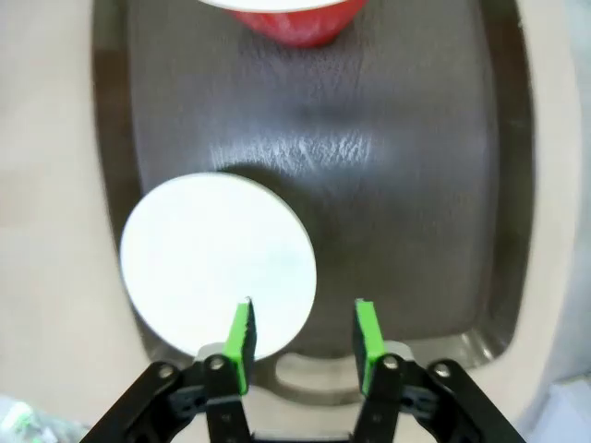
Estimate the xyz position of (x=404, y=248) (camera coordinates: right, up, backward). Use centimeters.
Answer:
(7.4, -1.4, -21.9)

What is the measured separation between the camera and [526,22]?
0.168 meters

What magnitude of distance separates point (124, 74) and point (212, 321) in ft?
0.582

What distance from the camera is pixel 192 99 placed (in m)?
0.201

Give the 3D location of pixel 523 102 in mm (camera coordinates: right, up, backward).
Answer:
(147, 82, -171)

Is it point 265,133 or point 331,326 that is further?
point 331,326

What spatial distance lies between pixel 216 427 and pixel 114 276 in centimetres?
21.2

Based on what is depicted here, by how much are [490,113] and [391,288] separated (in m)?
0.140

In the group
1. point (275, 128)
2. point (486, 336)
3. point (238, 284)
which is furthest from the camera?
point (486, 336)

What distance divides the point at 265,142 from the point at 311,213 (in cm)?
5.4

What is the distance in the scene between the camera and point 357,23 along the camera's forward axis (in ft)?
0.593

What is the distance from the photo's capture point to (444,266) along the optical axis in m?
0.220

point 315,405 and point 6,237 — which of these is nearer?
point 315,405

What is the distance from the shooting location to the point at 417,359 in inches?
9.21

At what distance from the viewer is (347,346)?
24.3cm

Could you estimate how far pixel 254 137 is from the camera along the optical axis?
206mm

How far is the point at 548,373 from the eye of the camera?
1.245 meters
